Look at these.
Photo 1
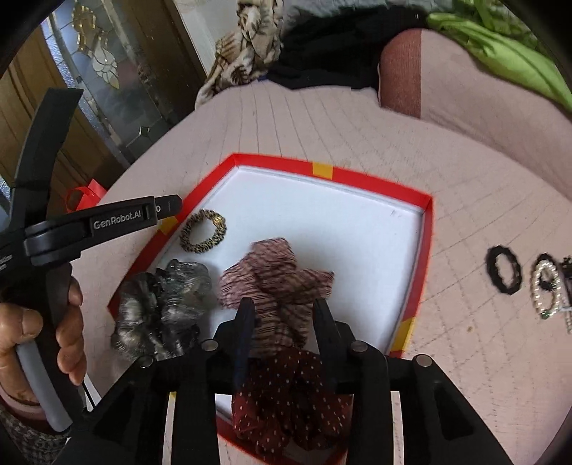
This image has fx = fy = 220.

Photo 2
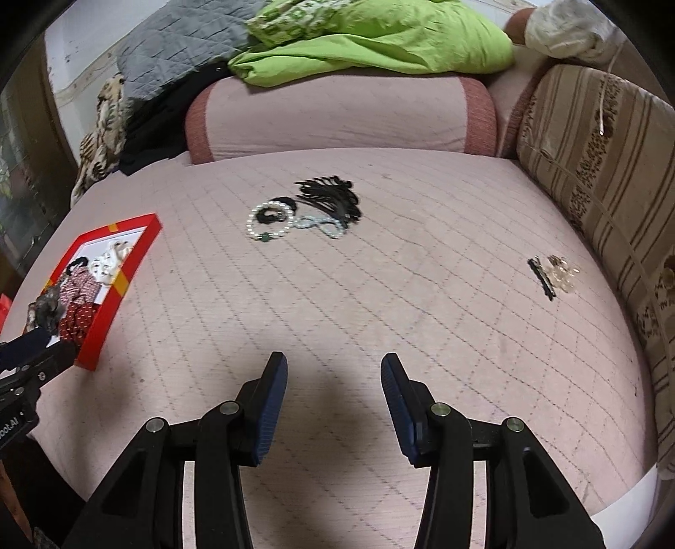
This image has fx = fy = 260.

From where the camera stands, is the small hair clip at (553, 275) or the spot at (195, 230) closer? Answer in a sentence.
Depth-wise, of the small hair clip at (553, 275) and the spot at (195, 230), the nearer is the small hair clip at (553, 275).

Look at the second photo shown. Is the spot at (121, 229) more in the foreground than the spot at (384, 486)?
no

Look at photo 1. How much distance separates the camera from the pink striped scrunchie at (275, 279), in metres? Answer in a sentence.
The range from the camera to the pink striped scrunchie at (275, 279) is 0.161 m.

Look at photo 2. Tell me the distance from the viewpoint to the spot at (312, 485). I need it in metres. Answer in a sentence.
The z-distance from the camera to the spot at (312, 485) is 0.149 m.

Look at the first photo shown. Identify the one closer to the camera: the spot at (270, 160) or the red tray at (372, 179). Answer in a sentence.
Of the red tray at (372, 179) and the spot at (270, 160), the one nearer the lens is the red tray at (372, 179).

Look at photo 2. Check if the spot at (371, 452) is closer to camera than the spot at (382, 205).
yes

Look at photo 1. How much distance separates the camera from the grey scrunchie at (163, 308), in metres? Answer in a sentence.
Along the camera's viewing axis, the grey scrunchie at (163, 308) is 0.144 m out.

